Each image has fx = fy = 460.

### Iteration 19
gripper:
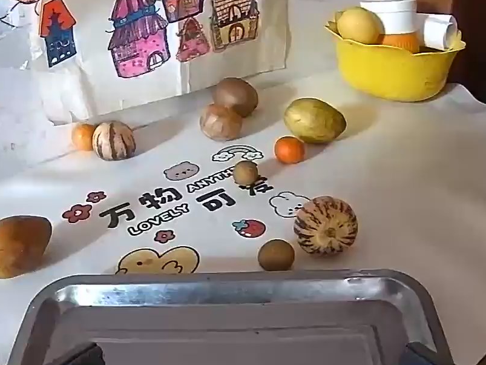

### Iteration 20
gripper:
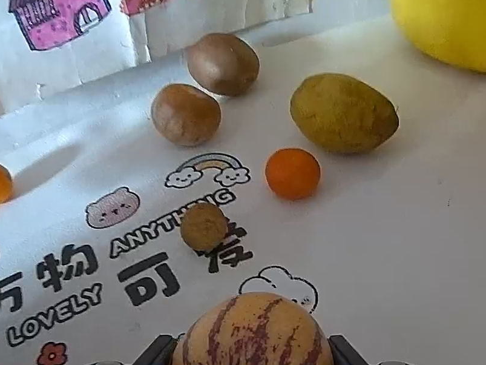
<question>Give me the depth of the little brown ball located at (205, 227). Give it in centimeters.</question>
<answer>About 25.5 centimetres.</answer>
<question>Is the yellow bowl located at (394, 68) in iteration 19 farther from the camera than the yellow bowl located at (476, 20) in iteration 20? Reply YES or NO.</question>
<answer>YES.</answer>
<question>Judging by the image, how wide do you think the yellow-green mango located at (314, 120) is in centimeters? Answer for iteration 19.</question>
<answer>About 7.0 centimetres.</answer>
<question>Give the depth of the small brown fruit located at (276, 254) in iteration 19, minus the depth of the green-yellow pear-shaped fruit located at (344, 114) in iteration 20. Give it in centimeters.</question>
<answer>9.4 centimetres.</answer>
